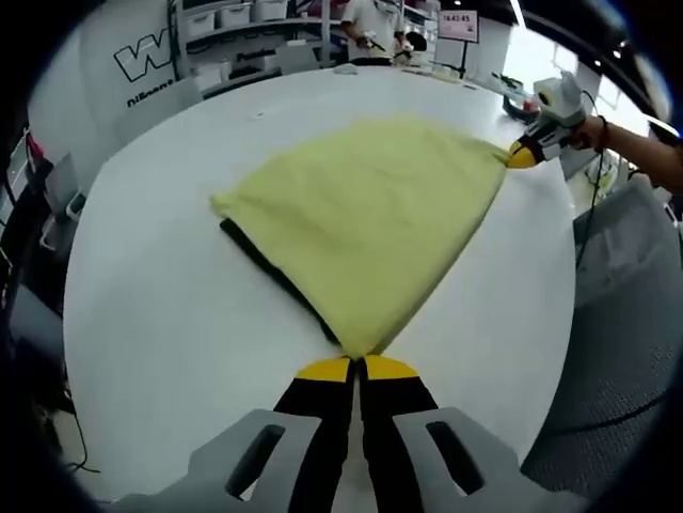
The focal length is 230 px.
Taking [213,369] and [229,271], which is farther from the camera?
[229,271]

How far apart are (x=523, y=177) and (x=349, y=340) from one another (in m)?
0.391

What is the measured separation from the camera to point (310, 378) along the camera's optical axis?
0.281 feet

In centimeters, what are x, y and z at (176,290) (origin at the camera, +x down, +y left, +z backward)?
(2.8, 14.3, -14.9)

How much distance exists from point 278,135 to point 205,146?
15.6 cm

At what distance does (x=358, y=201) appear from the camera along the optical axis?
0.205 meters

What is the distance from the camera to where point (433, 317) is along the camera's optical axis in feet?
0.464

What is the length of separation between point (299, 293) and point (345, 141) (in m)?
0.240

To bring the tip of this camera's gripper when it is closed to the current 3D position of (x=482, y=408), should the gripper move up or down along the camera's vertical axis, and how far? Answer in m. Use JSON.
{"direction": "down", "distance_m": 0.045}

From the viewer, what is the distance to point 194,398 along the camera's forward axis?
0.100m

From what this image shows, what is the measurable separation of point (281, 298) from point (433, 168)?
235 mm

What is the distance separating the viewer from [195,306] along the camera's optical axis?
0.142m

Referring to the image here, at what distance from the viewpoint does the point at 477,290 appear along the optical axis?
0.154m

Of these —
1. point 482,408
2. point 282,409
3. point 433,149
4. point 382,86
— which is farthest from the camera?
point 382,86

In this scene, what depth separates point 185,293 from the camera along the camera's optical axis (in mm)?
148

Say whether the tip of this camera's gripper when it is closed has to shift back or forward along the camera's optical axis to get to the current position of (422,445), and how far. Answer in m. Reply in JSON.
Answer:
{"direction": "back", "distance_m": 0.080}

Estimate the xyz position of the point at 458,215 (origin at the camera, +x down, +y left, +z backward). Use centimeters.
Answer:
(-4.1, -11.0, -20.2)

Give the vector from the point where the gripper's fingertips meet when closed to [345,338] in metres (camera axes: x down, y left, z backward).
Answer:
(-0.002, -0.002, -0.004)

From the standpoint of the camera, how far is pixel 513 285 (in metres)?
0.156

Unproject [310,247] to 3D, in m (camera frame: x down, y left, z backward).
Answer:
(-0.007, 0.028, -0.171)

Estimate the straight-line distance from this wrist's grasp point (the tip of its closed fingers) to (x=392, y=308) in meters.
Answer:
0.041

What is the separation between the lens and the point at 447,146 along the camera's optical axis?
0.996 feet

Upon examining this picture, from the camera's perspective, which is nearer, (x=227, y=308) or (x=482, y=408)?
(x=482, y=408)

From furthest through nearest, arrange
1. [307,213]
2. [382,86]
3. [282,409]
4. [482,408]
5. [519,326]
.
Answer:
1. [382,86]
2. [307,213]
3. [519,326]
4. [482,408]
5. [282,409]

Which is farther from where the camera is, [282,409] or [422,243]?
[422,243]

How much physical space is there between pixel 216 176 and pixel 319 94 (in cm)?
52.7

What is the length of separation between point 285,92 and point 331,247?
79.1 cm
